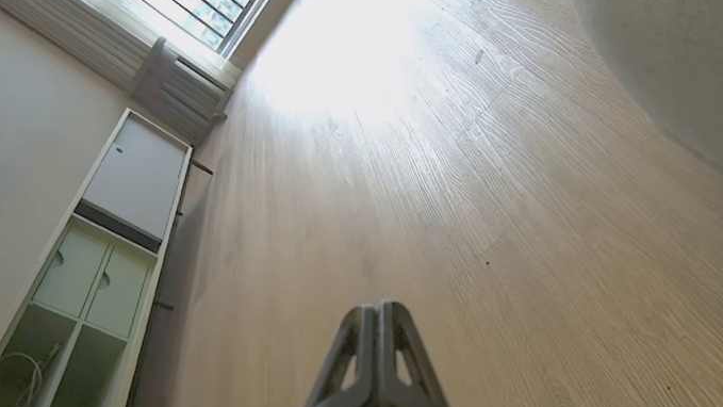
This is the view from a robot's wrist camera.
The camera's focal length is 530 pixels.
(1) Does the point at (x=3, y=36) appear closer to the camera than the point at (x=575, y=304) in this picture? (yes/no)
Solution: No
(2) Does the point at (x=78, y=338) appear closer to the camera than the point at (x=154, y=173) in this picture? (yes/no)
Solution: Yes
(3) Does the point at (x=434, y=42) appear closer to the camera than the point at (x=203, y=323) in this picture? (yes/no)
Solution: Yes
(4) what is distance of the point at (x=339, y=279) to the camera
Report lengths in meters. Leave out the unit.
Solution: 1.13
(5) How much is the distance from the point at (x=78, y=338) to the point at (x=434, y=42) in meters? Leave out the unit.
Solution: 1.30
